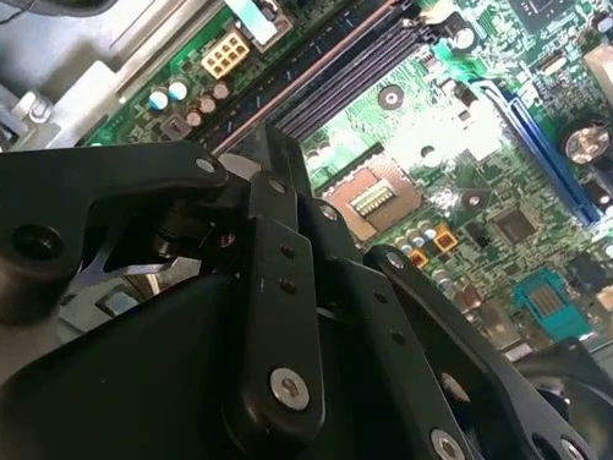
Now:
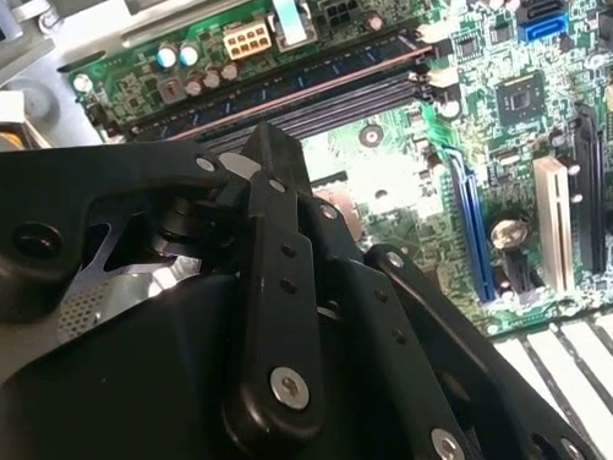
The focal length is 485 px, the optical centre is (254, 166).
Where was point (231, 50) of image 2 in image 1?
[214, 70]
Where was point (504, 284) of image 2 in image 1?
[604, 199]
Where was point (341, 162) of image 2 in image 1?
[371, 134]
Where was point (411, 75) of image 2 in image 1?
[405, 22]
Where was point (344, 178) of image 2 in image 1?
[380, 149]
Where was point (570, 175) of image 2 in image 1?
out of view
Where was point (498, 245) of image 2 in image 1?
[582, 159]
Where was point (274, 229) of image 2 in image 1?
on the gripper
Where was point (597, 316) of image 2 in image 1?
out of view
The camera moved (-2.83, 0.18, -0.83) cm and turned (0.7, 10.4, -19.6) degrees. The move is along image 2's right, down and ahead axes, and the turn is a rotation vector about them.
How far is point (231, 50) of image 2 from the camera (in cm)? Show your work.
In image 1: (214, 70)
Lens distortion: small
Corrected for the turn = (214, 70) rotated by (-0.7, -10.4, 19.6) degrees = (160, 50)
Parallax in x = 160 − 231 = -71 px
Pixels from centre = 160 − 254 = -94 px
Depth = (focal length × move right − pixels from centre × move ahead) ÷ parallax = (485 × (-2.83) − (-94) × (-0.83)) ÷ (-71) = (-1372.55 − 78.02) ÷ (-71) = -1450.57 ÷ (-71) = 20.4 cm
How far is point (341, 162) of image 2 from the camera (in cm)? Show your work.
In image 1: (371, 134)
Lens distortion: small
Corrected for the turn = (371, 134) rotated by (-0.7, -10.4, 19.6) degrees = (285, 166)
Parallax in x = 285 − 341 = -56 px
Pixels from centre = 285 − 254 = 31 px
Depth = (focal length × move right − pixels from centre × move ahead) ÷ parallax = (485 × (-2.83) − 31 × (-0.83)) ÷ (-56) = (-1372.55 − (-25.73)) ÷ (-56) = -1346.82 ÷ (-56) = 24.1 cm
